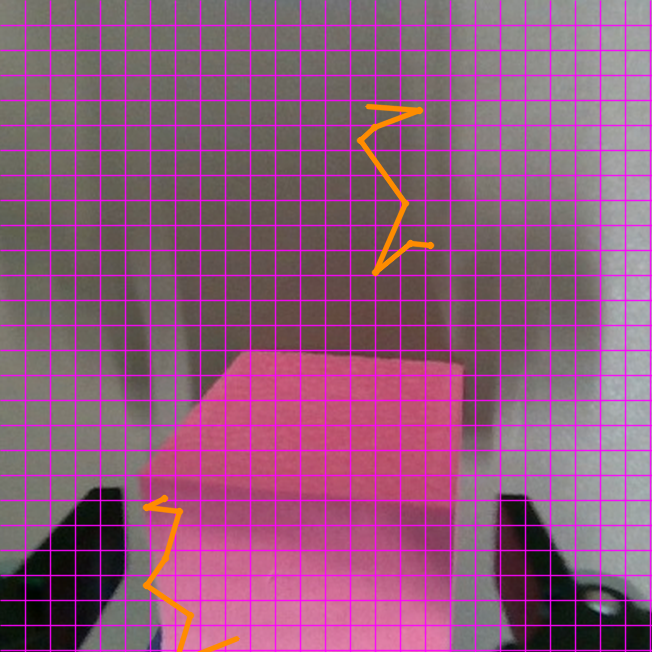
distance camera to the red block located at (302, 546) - 117 millimeters
